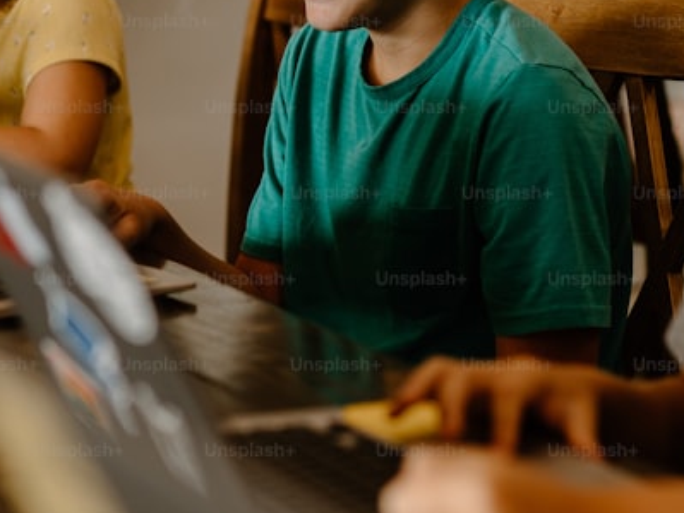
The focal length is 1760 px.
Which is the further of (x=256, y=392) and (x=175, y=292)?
(x=175, y=292)

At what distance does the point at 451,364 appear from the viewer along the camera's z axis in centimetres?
86

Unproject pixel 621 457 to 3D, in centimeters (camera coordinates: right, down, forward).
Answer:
(13, 9, 84)

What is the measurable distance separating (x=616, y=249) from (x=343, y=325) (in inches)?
9.5

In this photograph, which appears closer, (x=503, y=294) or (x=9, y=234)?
(x=9, y=234)

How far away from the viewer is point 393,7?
5.04 feet

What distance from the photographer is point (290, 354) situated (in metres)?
1.03

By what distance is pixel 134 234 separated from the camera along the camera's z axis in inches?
52.9

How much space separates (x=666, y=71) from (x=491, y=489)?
0.93m

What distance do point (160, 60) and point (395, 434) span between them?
291 centimetres

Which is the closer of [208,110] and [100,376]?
[100,376]

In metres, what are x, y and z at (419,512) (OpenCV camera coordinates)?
(0.02, 0.08, 0.56)

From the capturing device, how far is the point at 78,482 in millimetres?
848

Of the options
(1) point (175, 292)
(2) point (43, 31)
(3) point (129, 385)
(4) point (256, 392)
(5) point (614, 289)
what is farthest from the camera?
(2) point (43, 31)

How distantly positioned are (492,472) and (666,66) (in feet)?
3.03

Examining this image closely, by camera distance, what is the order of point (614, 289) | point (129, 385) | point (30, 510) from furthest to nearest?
1. point (614, 289)
2. point (30, 510)
3. point (129, 385)

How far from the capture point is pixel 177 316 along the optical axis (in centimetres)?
114

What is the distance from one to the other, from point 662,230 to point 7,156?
102cm

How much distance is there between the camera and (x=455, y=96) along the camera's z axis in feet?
4.81

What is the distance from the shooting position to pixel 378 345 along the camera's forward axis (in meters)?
1.48

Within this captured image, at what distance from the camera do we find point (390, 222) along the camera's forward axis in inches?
59.5

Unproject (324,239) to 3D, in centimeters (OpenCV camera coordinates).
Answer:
(-2, -2, 157)

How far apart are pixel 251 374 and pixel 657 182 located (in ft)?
2.17
